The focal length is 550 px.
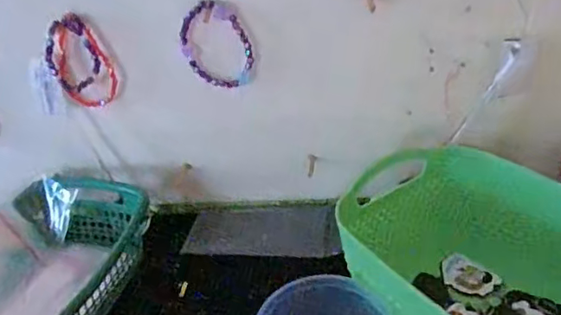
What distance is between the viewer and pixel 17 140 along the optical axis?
0.72 metres

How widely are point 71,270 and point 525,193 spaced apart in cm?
41.0

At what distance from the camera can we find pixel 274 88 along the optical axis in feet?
2.05

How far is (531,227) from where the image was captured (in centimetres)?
45.5

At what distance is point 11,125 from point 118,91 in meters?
0.26

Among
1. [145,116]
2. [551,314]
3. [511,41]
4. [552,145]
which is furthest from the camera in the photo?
[145,116]

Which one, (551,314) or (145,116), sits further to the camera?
(145,116)

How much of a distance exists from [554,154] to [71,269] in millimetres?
470

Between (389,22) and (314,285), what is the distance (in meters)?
0.29

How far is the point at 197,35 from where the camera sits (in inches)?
19.35

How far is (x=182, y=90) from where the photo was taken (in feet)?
1.92

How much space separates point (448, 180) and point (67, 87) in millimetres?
362

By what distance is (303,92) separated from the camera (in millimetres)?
625

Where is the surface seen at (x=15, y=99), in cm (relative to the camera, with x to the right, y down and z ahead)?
(-34.3, -7.5, 71.1)

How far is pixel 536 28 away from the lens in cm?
46.8

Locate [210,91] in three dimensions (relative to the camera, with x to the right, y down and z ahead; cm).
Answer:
(-7.6, -7.2, 59.9)

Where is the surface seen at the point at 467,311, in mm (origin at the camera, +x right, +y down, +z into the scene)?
(143, 118, 423)

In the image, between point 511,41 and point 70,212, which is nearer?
point 511,41

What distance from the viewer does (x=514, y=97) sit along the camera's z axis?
0.50m

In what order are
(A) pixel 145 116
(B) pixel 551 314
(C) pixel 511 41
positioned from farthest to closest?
1. (A) pixel 145 116
2. (C) pixel 511 41
3. (B) pixel 551 314

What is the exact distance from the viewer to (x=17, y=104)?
71.5 cm

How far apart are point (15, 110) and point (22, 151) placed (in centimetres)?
5.5
